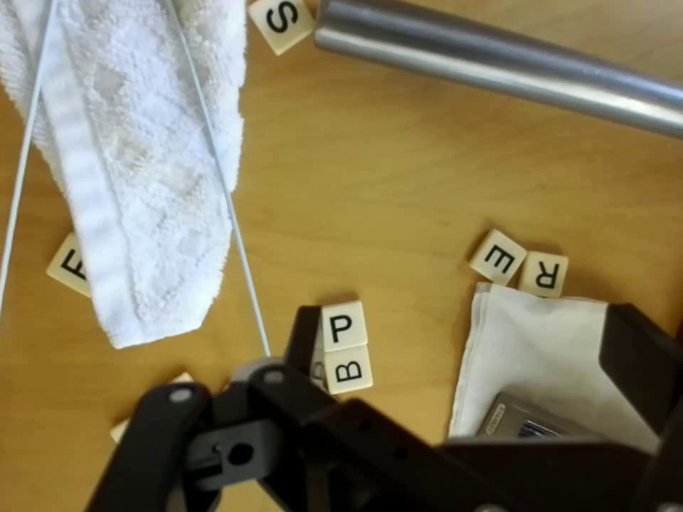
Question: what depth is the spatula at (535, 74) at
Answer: ~0.18 metres.

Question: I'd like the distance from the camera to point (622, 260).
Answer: ~0.22 metres.

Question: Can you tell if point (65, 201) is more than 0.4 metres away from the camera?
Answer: No.

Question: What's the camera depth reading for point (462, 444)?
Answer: ~0.10 metres.

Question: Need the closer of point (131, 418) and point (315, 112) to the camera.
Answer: Point (131, 418).

